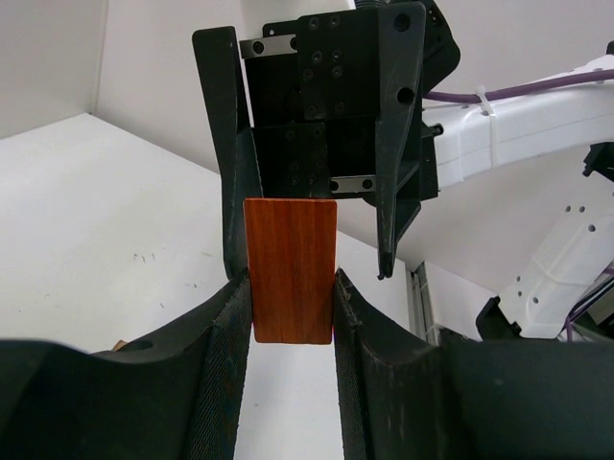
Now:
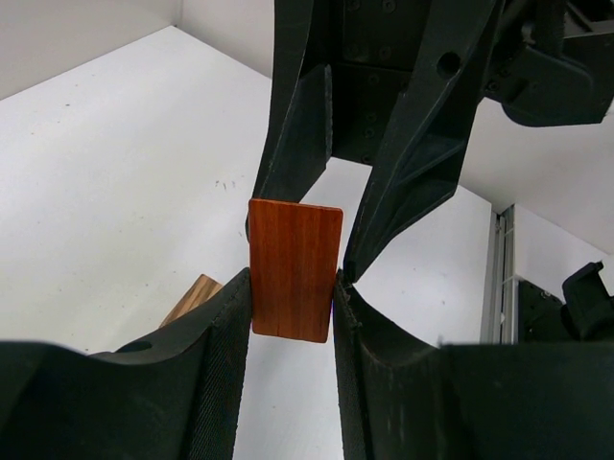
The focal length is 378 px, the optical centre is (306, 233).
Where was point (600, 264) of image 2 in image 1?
[497, 297]
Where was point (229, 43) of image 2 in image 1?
[146, 129]
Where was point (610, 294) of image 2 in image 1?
[510, 322]
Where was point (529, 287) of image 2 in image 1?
[449, 334]
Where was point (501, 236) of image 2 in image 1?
[417, 291]
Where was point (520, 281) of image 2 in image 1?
[440, 329]
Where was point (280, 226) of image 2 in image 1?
moved
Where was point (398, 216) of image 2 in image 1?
moved
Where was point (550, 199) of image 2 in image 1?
[452, 254]
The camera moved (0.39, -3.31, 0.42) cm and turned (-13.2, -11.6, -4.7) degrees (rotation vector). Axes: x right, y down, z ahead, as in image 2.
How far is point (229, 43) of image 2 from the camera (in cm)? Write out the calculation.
Match in image 1: (146, 129)
Lens distortion: small
Corrected for the turn = (146, 129) rotated by (13.2, 11.6, 4.7) degrees = (232, 27)
Parallax in y = 27 − 43 = -16 px
Pixels from centre = 27 − 233 = -206 px
Depth = (focal length × move down − pixels from centre × move ahead) / parallax = (378 × (-3.31) − (-206) × 0.42) / (-16) = (-1251.18 − (-86.52)) / (-16) = -1164.66 / (-16) = 72.8 cm
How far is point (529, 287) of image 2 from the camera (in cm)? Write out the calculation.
Match in image 1: (449, 334)
Lens distortion: small
Corrected for the turn = (449, 334) rotated by (13.2, 11.6, 4.7) degrees = (531, 265)
Parallax in y = 265 − 287 = -22 px
Pixels from centre = 265 − 233 = 32 px
Depth = (focal length × move down − pixels from centre × move ahead) / parallax = (378 × (-3.31) − 32 × 0.42) / (-22) = (-1251.18 − 13.44) / (-22) = -1264.62 / (-22) = 57.5 cm
